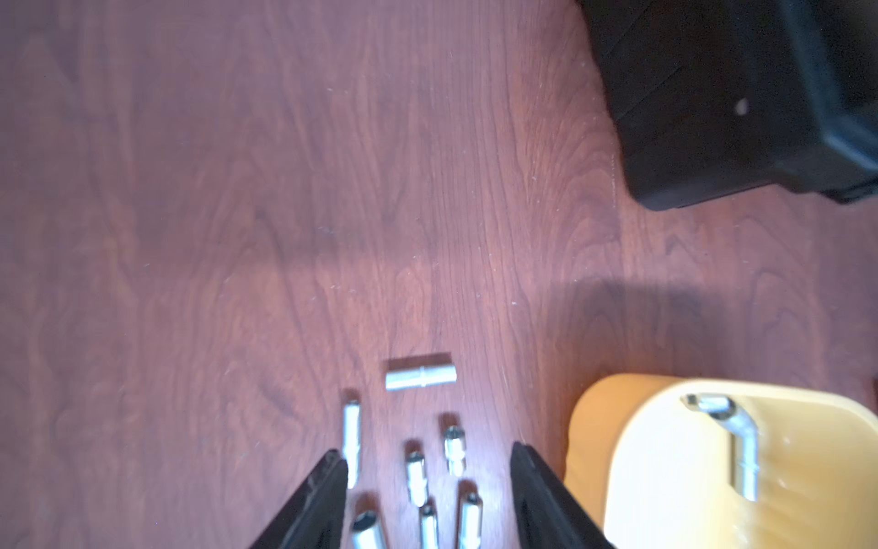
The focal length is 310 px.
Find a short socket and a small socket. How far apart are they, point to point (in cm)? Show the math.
Short socket: at (455, 443), depth ≈ 20.0 cm
Small socket: at (352, 408), depth ≈ 20.1 cm
Difference across the image ≈ 7.0 cm
Depth difference = 20.1 - 20.0 = 0.1 cm
Straight-line distance = sqrt(difference across the image^2 + depth difference^2) = sqrt(7.0^2 + 0.1^2) = 7.0 cm
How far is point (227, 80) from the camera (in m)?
0.210
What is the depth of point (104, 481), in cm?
19.8
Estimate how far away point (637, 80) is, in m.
0.193
